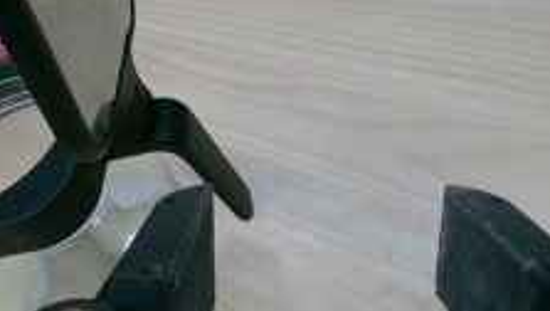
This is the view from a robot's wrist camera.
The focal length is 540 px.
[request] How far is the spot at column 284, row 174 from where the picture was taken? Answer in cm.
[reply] The spot at column 284, row 174 sits about 23.5 centimeters away.
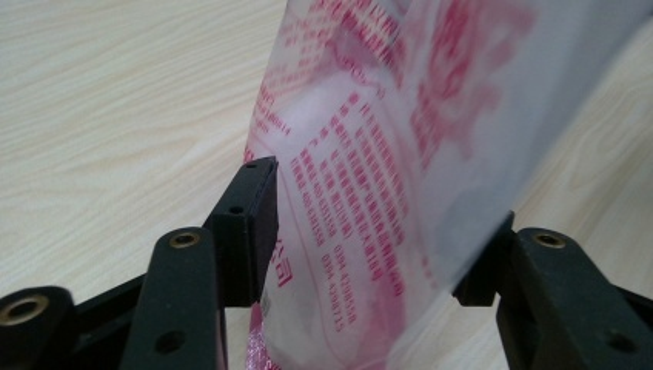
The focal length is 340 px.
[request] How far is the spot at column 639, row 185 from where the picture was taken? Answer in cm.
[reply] The spot at column 639, row 185 sits about 22.0 centimeters away.
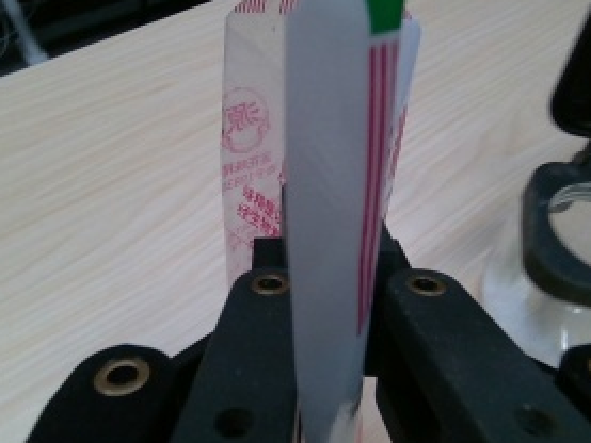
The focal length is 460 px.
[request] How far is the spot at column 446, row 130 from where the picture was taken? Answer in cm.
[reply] The spot at column 446, row 130 sits about 37.3 centimeters away.
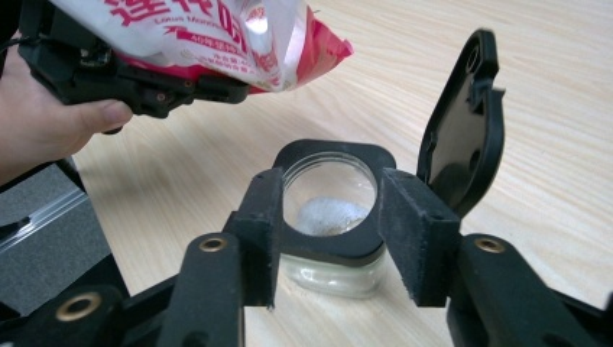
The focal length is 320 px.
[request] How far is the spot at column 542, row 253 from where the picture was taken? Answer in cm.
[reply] The spot at column 542, row 253 sits about 21.3 centimeters away.
